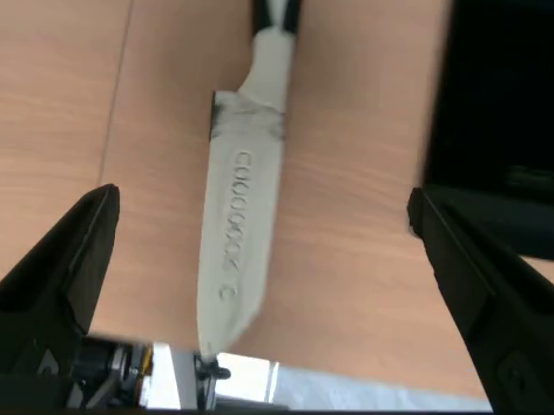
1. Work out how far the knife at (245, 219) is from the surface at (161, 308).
3 inches
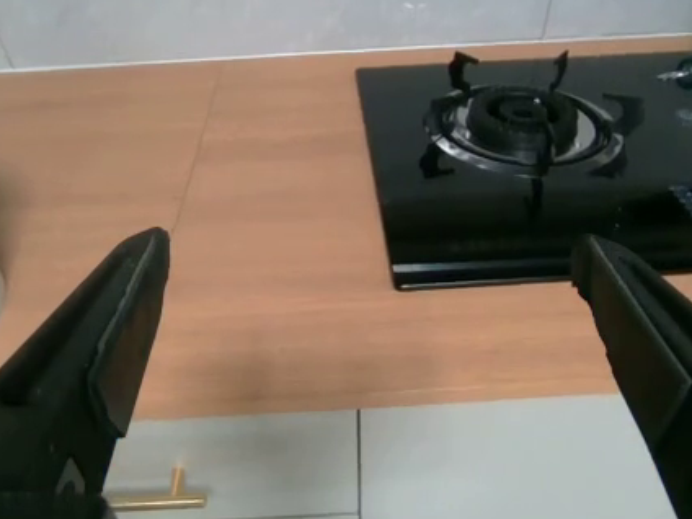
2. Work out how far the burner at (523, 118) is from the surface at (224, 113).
13 inches
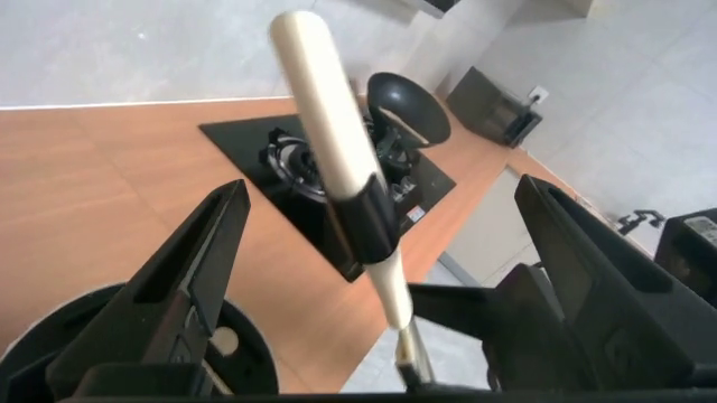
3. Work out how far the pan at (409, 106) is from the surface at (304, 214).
19 inches
